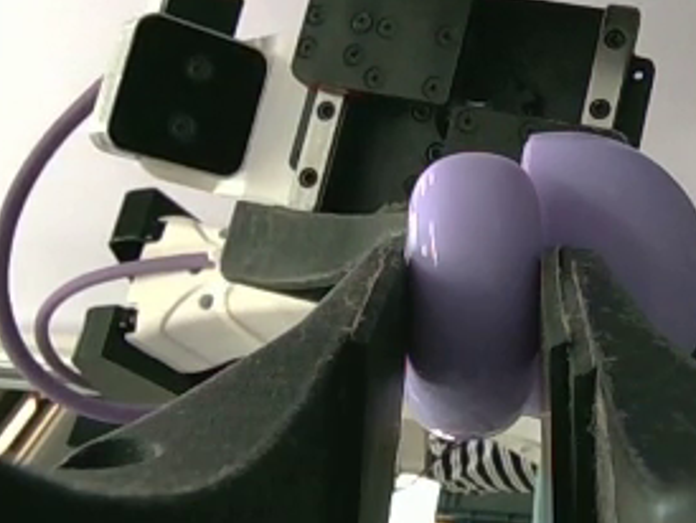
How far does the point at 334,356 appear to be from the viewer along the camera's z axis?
0.099m

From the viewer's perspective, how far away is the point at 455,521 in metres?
3.186

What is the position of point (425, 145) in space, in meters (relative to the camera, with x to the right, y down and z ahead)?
(0.022, -0.033, 0.288)

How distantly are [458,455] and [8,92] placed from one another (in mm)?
513

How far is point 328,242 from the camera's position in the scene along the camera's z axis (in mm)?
255

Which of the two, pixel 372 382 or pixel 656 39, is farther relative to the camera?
pixel 656 39

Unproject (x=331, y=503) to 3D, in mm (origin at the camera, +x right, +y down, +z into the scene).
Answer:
(-1, 19, 84)

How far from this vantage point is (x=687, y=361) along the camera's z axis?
0.093 meters

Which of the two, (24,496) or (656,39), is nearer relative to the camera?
(24,496)

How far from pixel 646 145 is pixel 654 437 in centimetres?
79.7

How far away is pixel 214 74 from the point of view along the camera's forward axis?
0.306 meters

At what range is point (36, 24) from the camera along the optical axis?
900mm

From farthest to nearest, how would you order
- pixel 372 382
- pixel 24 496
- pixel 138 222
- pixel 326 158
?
1. pixel 138 222
2. pixel 326 158
3. pixel 372 382
4. pixel 24 496

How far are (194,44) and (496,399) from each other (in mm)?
188

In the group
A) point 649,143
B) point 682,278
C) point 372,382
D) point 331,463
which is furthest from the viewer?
point 649,143

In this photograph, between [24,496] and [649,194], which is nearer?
[24,496]

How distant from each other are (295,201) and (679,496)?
0.251 m

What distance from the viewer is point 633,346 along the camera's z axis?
0.319 feet

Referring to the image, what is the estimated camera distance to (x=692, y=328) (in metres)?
0.148

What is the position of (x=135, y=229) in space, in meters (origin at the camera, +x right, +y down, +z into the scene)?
(-0.100, -0.017, 0.511)

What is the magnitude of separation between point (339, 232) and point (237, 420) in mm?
169

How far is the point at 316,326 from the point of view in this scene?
0.358ft

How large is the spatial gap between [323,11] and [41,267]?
2.734ft
